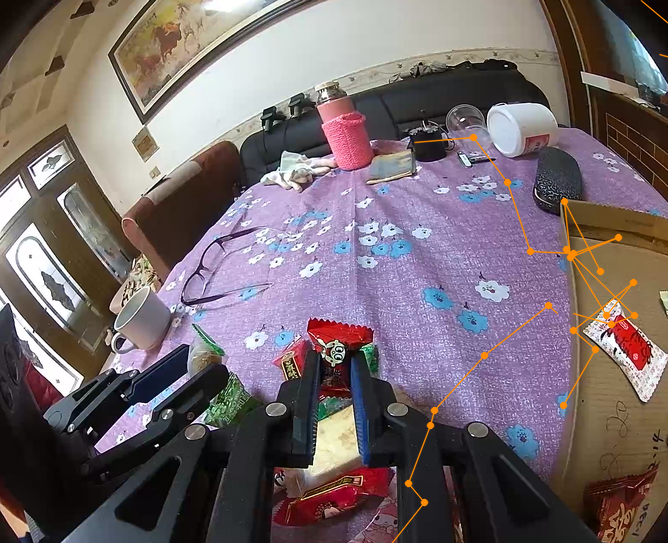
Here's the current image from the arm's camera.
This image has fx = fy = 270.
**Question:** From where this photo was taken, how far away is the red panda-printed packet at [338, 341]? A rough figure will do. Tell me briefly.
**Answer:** Maybe 11 centimetres.

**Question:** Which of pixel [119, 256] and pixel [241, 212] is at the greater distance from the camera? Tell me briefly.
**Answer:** Pixel [119, 256], it's more distant.

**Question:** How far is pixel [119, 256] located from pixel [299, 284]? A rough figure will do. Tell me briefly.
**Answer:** Close to 332 centimetres.

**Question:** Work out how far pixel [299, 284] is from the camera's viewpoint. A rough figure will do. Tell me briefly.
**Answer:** Pixel [299, 284] sits about 28 centimetres away.

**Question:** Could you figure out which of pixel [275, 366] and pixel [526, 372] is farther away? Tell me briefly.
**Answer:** Pixel [275, 366], by depth.

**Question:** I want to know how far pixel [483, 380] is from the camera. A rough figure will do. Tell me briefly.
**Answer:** Close to 14 centimetres.

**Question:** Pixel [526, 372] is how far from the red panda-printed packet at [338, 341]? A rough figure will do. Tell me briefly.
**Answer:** 13 centimetres or so.

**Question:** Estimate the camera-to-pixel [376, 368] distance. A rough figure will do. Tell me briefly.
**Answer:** 18 centimetres from the camera.

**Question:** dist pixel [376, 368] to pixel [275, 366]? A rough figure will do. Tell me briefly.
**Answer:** About 9 centimetres.

